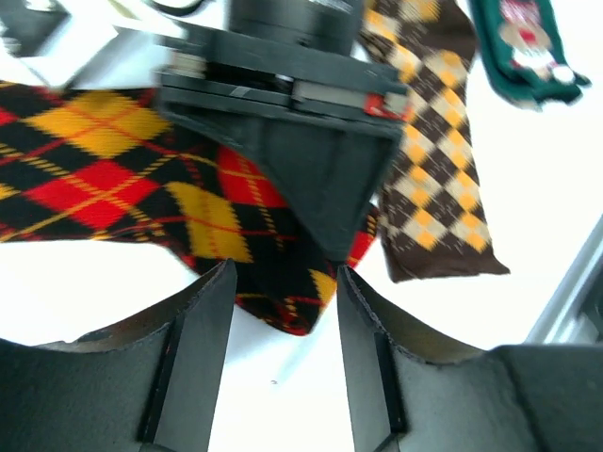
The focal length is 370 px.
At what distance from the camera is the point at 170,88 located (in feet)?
0.428

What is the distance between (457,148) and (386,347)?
22.3 cm

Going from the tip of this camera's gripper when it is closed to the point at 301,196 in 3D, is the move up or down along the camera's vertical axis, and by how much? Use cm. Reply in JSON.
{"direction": "up", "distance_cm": 3.3}

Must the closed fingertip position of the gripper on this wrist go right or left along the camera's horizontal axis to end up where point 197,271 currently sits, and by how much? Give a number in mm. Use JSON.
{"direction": "left", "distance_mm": 47}

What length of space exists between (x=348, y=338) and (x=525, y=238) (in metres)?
0.231

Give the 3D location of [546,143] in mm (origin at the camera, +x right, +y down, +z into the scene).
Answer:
(208, -71, 307)

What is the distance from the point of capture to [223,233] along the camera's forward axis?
0.197m

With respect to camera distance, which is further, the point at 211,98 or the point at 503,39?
the point at 503,39

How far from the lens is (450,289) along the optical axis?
0.251 metres

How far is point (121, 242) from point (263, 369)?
0.328ft

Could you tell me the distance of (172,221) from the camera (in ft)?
0.620

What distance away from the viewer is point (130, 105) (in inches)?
7.37

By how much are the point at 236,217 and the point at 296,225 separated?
0.034m

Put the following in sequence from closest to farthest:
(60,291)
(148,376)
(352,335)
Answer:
(148,376) < (352,335) < (60,291)

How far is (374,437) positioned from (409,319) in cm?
2.8

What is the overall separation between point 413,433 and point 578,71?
40.6cm

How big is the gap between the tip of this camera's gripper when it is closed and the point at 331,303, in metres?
0.078

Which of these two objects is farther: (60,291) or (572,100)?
(572,100)

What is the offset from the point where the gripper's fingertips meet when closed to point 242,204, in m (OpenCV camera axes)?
(-0.026, -0.031, 0.053)

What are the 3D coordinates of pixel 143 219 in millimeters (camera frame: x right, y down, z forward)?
(-78, -4, 184)

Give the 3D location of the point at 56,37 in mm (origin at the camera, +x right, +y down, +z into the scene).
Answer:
(-91, -71, 135)

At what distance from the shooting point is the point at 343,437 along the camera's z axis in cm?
21.0

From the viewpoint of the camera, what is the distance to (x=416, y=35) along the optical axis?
0.260 meters

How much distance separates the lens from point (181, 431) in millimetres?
86

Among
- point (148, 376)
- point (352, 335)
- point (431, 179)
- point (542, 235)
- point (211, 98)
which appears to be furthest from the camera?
point (542, 235)

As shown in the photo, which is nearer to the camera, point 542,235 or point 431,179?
point 431,179

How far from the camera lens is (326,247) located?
0.197 metres
